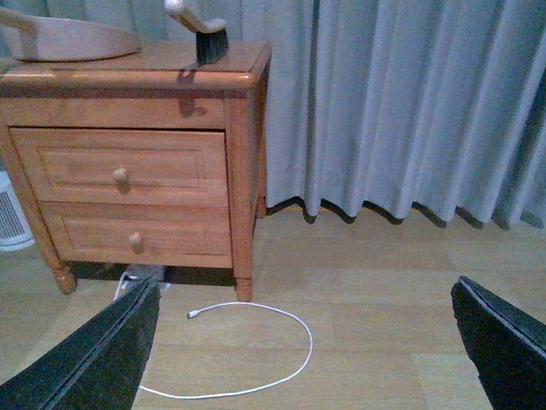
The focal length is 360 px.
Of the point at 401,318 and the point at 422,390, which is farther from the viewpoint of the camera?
the point at 401,318

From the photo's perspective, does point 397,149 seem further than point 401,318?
Yes

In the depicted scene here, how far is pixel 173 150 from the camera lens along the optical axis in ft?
1.990

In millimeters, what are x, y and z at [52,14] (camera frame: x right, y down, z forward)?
(-513, -445, 835)

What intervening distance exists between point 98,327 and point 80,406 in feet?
0.052

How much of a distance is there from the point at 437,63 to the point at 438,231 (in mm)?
470

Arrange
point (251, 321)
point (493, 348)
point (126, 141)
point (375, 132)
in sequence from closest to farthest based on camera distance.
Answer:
point (493, 348) < point (126, 141) < point (251, 321) < point (375, 132)

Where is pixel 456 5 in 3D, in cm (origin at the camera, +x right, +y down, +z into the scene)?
(39.6, -43.1, 77.5)

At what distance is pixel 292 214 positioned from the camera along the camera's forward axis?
1.131m

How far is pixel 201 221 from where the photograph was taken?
671 millimetres

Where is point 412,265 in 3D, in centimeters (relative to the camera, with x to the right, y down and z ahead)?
(35.8, 15.5, 91.7)

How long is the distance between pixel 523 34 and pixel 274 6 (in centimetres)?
56.5

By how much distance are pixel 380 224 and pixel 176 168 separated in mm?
681

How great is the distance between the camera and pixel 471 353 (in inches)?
3.65

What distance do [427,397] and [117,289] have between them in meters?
0.672

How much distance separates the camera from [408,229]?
1.053 metres

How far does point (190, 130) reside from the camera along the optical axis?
596 millimetres

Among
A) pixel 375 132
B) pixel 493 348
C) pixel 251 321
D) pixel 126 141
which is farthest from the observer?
pixel 375 132

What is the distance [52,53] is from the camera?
59.8cm

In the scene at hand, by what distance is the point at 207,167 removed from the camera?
2.030ft

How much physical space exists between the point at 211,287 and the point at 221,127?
1.376ft

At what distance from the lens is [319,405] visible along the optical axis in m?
0.610
